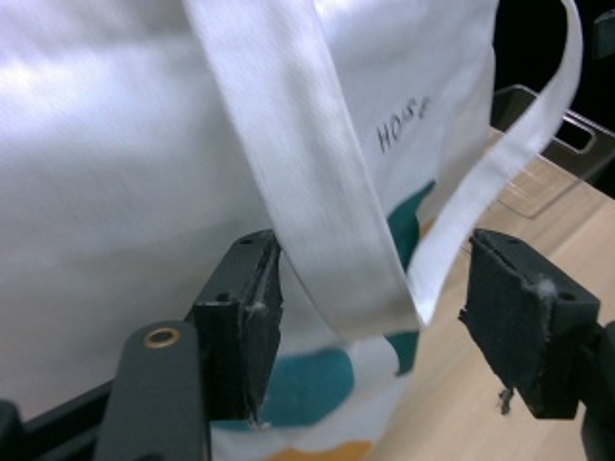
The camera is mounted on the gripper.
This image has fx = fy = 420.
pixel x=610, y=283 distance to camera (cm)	42
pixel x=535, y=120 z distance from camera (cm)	19
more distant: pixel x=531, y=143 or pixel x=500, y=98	pixel x=500, y=98
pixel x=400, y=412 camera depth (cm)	30
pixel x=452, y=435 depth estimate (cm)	29
